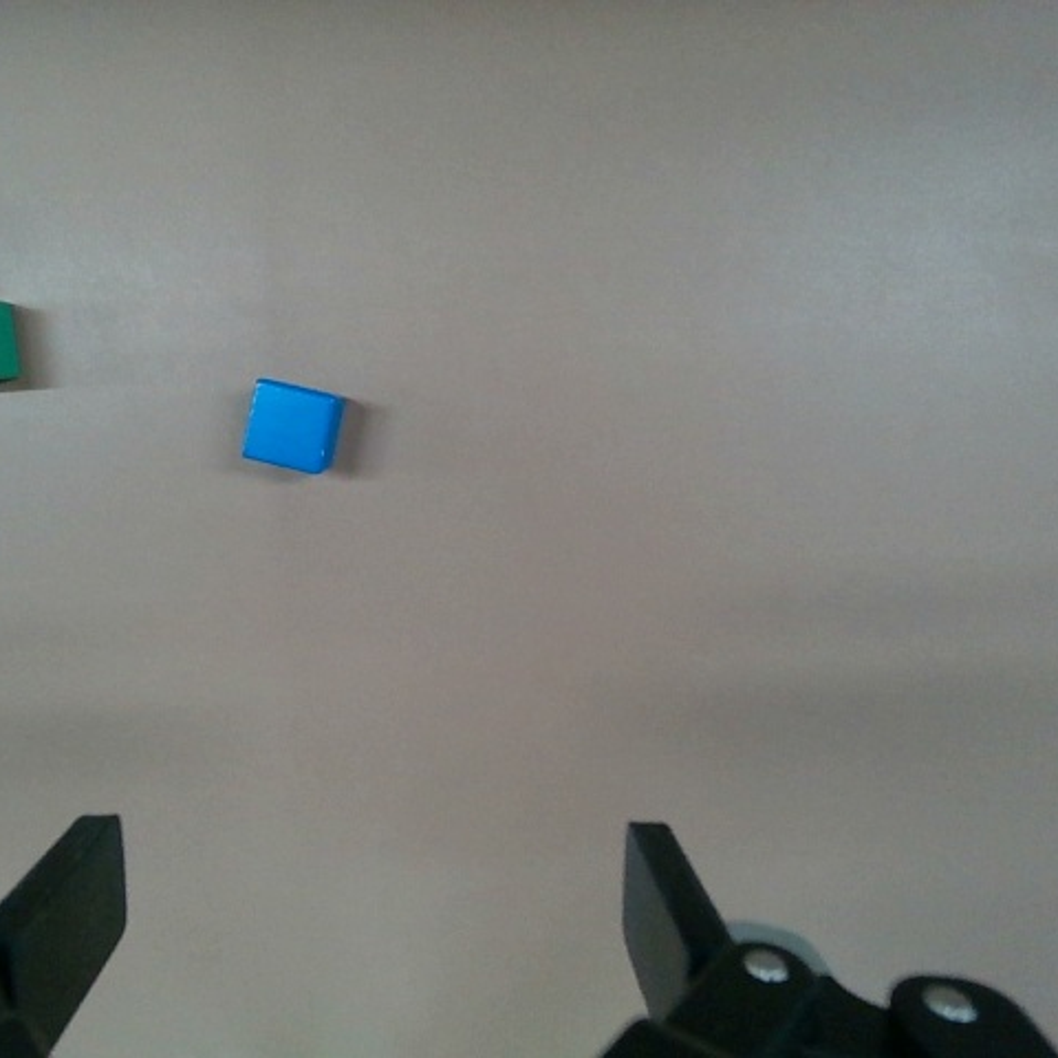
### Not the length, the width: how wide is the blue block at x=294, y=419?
5.3 cm.

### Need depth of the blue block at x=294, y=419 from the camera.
51.7 cm.

